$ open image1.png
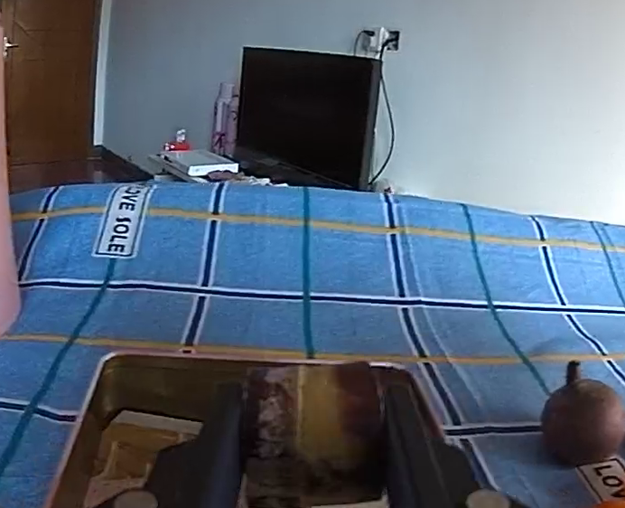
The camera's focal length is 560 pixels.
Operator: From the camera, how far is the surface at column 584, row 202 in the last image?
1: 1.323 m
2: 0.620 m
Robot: 1
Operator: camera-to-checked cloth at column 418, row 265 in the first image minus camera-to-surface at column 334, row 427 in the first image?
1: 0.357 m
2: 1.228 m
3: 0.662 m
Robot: 1
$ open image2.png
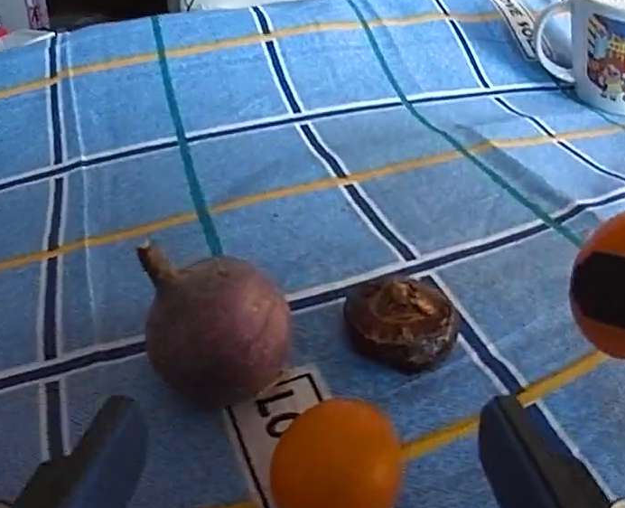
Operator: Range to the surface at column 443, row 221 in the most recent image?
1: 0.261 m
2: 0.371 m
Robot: 1
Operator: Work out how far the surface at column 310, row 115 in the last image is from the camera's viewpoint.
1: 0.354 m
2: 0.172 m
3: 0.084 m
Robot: 1
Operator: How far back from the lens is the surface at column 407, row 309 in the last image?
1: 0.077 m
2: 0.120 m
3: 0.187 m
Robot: 3
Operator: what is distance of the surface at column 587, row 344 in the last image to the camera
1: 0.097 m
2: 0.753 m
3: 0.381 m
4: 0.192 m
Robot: 4
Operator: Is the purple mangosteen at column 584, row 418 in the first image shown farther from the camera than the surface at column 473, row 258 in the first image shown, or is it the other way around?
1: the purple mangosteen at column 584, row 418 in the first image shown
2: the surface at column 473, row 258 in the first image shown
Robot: 2
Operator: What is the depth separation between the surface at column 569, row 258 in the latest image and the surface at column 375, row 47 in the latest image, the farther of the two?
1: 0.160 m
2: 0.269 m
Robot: 1
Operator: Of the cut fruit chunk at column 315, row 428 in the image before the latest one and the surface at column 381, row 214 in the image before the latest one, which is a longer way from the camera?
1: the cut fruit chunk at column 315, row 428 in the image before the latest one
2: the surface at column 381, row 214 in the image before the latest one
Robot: 2
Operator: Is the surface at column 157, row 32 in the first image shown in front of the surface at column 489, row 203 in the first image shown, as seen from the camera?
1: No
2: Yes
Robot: 1
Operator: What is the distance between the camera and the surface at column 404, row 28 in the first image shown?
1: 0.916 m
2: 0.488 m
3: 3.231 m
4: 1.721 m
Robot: 4
